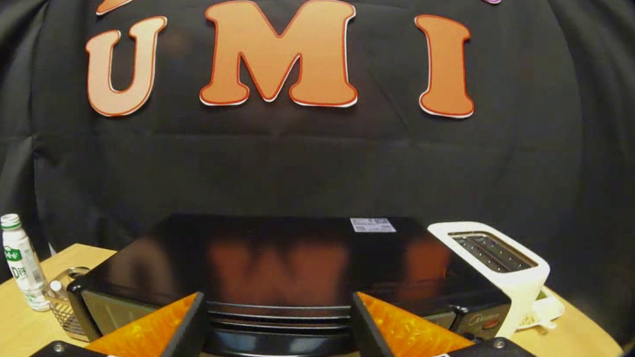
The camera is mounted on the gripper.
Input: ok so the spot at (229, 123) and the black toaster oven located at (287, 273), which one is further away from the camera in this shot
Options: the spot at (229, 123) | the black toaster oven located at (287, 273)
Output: the spot at (229, 123)
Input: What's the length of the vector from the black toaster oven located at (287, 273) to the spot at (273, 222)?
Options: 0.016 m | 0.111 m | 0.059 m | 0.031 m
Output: 0.111 m
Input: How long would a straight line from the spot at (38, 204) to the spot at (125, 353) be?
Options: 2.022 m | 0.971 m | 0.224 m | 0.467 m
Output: 0.971 m
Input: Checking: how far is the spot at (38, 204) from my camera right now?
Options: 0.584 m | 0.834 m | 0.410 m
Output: 0.584 m
